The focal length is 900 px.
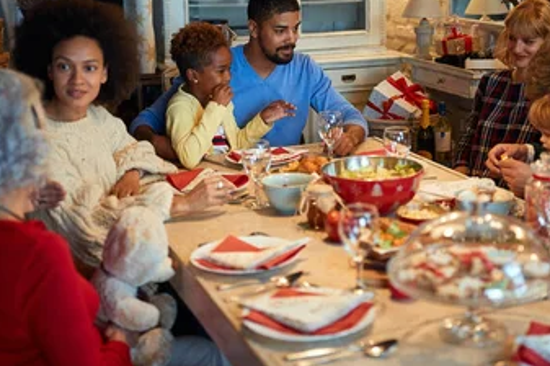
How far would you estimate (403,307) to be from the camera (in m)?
1.70

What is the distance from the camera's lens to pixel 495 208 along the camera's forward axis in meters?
2.20

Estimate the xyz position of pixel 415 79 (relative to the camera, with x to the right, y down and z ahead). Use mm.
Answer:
(792, -584, 5013)

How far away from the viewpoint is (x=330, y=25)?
18.3 feet

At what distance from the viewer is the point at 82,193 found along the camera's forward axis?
7.79 feet

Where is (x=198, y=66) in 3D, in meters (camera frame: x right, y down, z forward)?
(-0.26, -0.40, 3.06)

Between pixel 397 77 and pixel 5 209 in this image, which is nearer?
pixel 5 209

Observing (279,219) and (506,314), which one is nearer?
(506,314)

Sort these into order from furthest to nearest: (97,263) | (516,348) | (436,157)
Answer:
1. (436,157)
2. (97,263)
3. (516,348)

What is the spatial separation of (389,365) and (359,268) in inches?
11.8

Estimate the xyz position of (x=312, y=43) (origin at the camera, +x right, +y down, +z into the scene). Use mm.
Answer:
(228, -854, 5466)

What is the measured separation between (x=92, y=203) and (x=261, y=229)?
1.49ft

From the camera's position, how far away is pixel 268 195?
2351 millimetres

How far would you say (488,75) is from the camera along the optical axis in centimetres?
318

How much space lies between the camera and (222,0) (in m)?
5.30

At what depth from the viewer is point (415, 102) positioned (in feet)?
15.7

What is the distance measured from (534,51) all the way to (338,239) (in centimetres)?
127

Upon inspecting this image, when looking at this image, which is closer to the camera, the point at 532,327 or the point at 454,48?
the point at 532,327

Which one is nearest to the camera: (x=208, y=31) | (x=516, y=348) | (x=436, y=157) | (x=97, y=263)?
(x=516, y=348)

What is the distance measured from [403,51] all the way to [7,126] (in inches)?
163

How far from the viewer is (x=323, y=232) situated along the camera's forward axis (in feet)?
7.18

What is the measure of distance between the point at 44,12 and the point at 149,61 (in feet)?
7.51

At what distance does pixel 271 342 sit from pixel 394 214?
2.52ft
